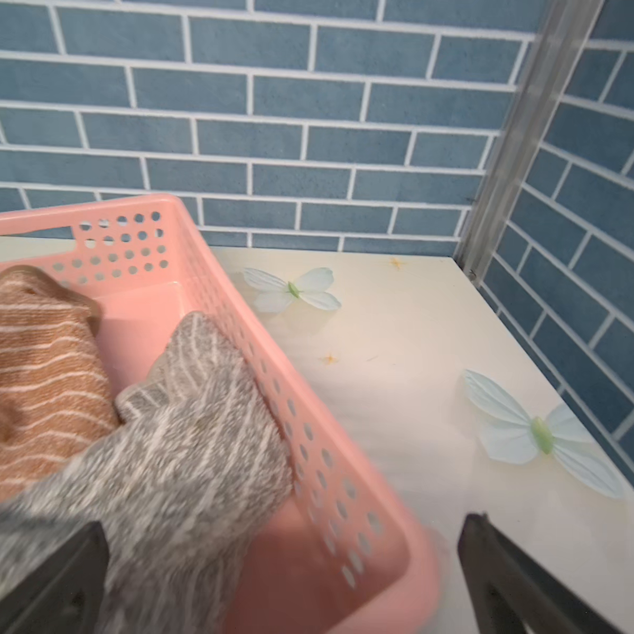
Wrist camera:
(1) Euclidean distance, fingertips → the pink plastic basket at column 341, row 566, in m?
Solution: 0.093 m
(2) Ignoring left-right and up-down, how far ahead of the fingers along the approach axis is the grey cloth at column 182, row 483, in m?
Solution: 0.042 m
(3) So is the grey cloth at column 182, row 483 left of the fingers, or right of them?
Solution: Left
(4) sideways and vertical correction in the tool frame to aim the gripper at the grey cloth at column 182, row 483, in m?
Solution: Left 0.038 m, down 0.031 m
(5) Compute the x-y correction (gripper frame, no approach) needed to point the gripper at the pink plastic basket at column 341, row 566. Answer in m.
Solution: Right 0.031 m, down 0.079 m
